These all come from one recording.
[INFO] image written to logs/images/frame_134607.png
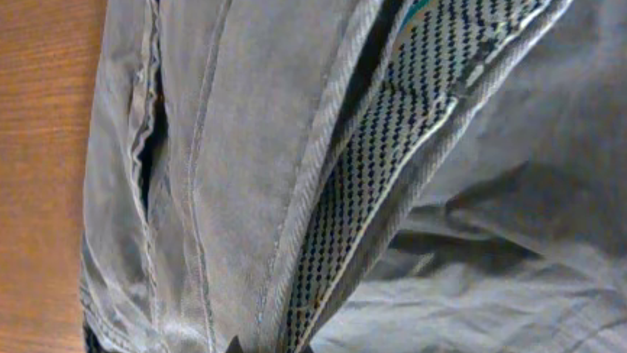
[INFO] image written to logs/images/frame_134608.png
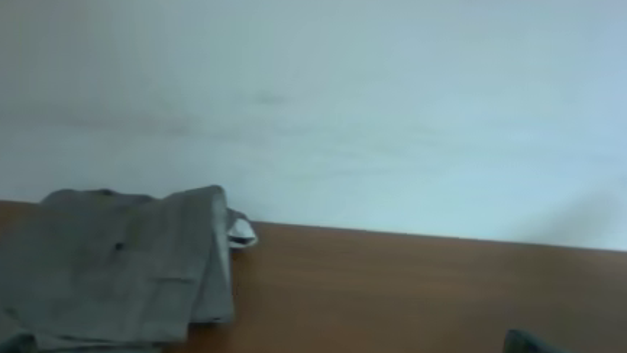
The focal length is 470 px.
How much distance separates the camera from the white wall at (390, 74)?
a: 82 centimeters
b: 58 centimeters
b

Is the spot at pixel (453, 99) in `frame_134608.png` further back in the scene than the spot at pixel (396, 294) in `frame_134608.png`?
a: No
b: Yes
b

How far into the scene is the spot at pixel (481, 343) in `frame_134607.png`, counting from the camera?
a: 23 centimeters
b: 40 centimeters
a

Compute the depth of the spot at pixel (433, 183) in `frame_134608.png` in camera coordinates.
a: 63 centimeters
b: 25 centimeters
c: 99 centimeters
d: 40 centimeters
a

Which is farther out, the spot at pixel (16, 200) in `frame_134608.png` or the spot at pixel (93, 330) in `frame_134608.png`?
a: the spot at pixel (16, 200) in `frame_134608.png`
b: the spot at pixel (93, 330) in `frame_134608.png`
a

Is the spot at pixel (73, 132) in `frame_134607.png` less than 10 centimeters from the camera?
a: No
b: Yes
a

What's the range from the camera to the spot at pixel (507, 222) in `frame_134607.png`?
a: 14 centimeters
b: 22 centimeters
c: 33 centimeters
b

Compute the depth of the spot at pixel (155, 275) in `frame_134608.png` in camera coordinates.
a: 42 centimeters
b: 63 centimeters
a

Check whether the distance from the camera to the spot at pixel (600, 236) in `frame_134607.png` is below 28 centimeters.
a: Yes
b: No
a

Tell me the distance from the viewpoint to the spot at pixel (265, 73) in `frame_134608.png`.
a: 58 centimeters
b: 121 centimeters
a

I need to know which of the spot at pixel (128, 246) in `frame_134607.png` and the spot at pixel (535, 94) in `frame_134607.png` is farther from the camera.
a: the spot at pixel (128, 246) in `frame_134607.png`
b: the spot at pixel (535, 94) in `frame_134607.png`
a

